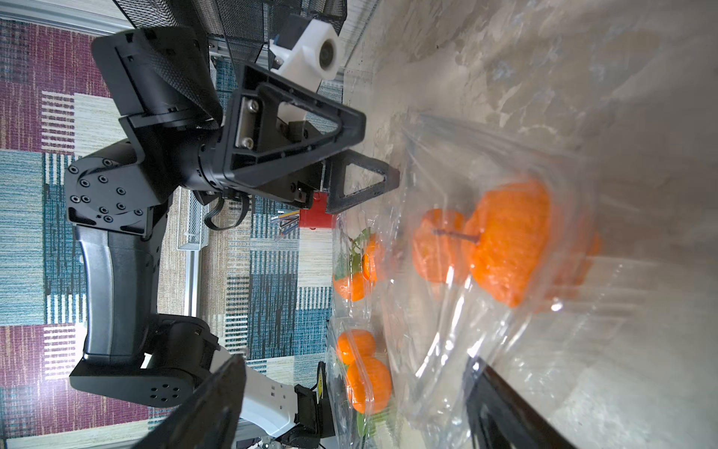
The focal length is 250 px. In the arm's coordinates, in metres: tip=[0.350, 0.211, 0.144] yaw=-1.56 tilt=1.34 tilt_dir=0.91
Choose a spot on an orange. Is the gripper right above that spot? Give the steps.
Orange: pixel (377, 371)
Where the gripper would land: (595, 342)
Error right in the image ≈ -0.252 m
Error up in the image ≈ -0.090 m
Image right, in the arm's axes = (cos(yaw), sin(yaw)) = (cos(-1.56), sin(-1.56)) = (0.011, -1.000)
Image up, in the arm's axes = (-sin(yaw), cos(yaw)) = (1.000, 0.011)
Move = error right * image right + error up * image up = -0.252 * (0.011, -1.000) + (-0.090) * (1.000, 0.011) = (-0.093, 0.251) m
Goal = tip + move = (0.350, 0.211) + (-0.093, 0.251) = (0.257, 0.462) m
Distance to move = sqrt((-0.093)^2 + 0.251^2) = 0.268 m
Lined up (within 0.02 m)? 0.268 >= 0.02, so no
